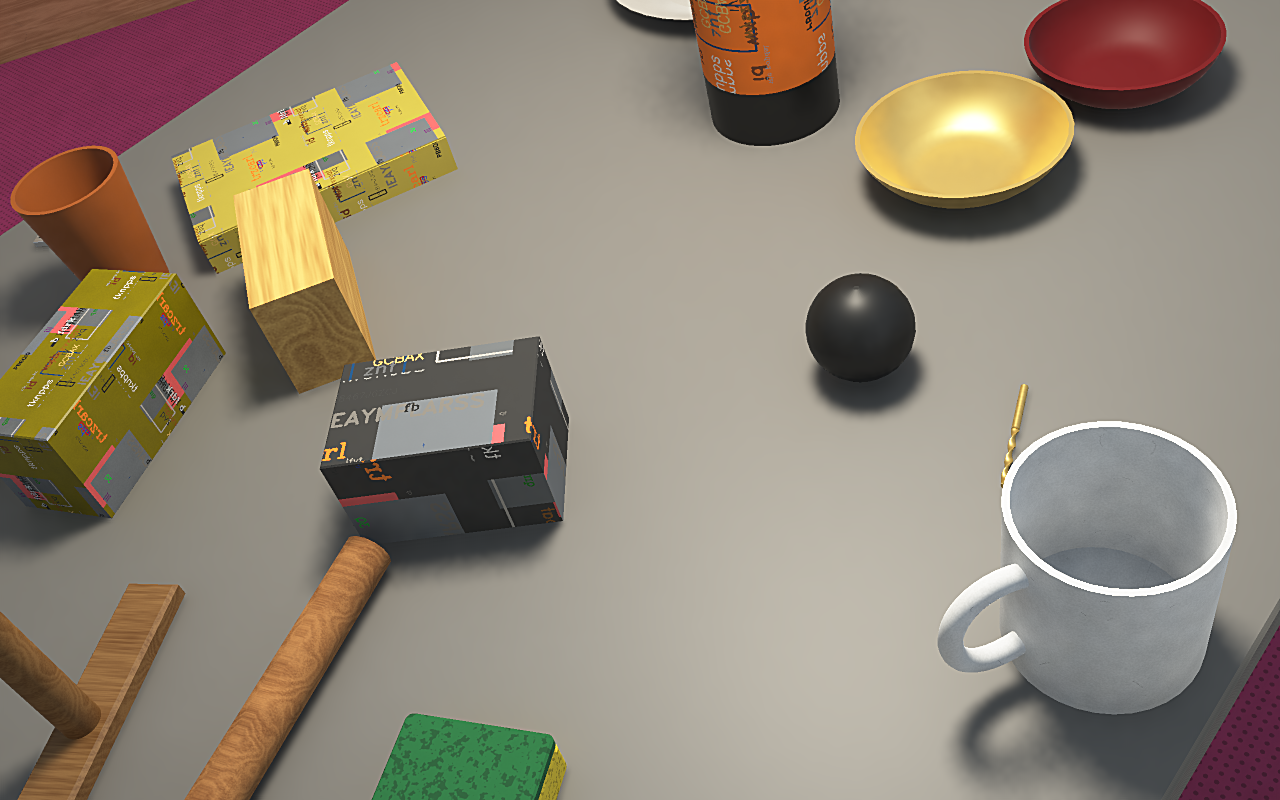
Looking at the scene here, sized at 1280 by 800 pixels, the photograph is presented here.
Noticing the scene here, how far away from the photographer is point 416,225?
2.730ft

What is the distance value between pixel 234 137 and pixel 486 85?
191 mm

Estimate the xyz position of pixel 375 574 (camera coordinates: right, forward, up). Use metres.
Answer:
(-0.132, 0.611, -0.087)

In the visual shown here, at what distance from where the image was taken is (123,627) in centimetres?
62.5

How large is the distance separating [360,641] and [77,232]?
35.8cm

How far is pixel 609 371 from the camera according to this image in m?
0.698

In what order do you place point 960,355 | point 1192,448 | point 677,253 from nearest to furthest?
point 1192,448
point 960,355
point 677,253

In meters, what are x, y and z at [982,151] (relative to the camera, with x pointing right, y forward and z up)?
(0.212, 0.758, 0.154)

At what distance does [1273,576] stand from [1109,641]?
117 millimetres

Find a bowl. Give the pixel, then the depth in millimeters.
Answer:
[1123,49], 800 millimeters

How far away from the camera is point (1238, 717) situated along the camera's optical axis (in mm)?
1187

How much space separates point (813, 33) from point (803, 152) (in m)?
0.076

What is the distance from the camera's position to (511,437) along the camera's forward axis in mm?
586

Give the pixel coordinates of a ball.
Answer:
(860,327)

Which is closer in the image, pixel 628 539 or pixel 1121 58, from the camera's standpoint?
pixel 628 539

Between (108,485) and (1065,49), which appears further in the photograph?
(1065,49)

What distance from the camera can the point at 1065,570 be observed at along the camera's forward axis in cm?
54.7

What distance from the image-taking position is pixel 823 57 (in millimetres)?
783

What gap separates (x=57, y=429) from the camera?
654 mm
